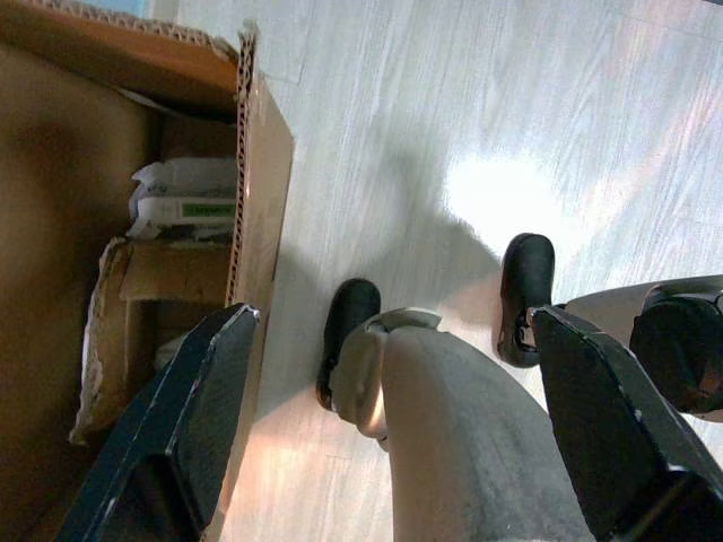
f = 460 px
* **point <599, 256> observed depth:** 63.6 centimetres
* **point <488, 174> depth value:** 61.7 centimetres
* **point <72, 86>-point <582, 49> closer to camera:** point <72, 86>
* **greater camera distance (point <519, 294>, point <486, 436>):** point <519, 294>
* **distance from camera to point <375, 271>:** 62.3 centimetres
